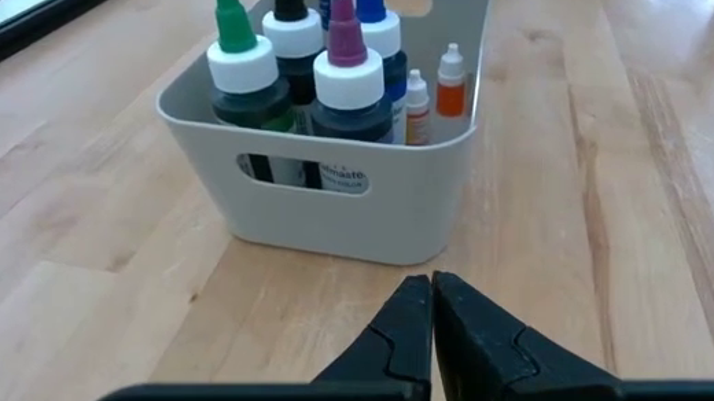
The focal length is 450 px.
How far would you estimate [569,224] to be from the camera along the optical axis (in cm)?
23.6

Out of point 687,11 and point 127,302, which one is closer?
point 127,302

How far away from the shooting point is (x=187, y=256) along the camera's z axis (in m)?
0.241

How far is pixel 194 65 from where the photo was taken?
22.2 cm

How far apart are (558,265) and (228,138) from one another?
0.550 ft

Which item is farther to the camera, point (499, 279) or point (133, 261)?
point (133, 261)

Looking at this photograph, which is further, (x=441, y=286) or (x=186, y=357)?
(x=186, y=357)

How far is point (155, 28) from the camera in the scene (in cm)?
45.8

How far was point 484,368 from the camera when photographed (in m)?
0.064

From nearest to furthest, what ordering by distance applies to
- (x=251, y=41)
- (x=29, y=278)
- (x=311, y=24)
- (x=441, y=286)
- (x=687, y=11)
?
(x=441, y=286)
(x=251, y=41)
(x=311, y=24)
(x=29, y=278)
(x=687, y=11)

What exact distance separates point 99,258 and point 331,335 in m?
0.136

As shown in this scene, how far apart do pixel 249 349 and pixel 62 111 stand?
0.895 feet

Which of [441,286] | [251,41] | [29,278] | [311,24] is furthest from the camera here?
[29,278]

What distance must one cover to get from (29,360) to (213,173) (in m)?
0.115

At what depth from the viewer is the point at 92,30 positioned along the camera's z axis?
1.520 feet

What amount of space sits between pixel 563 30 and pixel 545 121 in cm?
15.4

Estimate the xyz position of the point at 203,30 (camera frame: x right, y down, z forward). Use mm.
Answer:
(-149, -166, 447)

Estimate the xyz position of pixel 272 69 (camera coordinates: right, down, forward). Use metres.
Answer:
(-0.035, -0.055, 0.191)

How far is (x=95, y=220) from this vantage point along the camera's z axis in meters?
0.266

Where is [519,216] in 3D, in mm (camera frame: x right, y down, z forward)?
(92, 9, 244)

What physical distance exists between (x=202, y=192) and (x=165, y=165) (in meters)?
0.043

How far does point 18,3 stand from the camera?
1.126 metres

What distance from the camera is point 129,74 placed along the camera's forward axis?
39.2 centimetres
